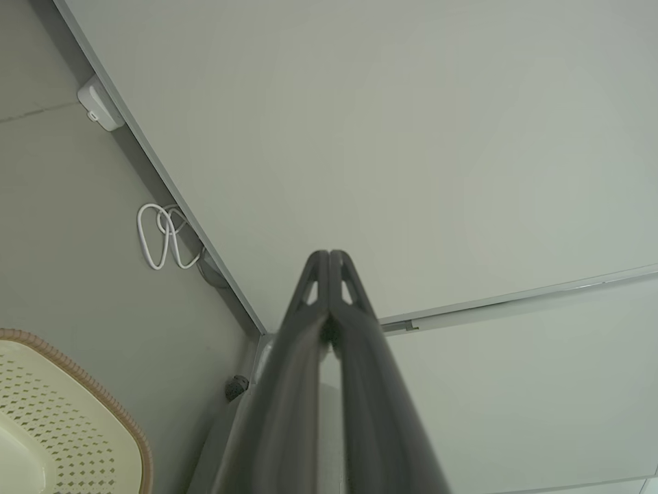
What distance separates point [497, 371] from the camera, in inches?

39.7 inches.

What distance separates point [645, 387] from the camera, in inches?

38.7 inches.

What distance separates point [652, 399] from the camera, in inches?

39.8 inches.

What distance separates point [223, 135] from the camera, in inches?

26.7 inches.

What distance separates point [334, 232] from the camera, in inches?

31.0 inches.

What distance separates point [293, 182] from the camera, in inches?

28.5 inches.

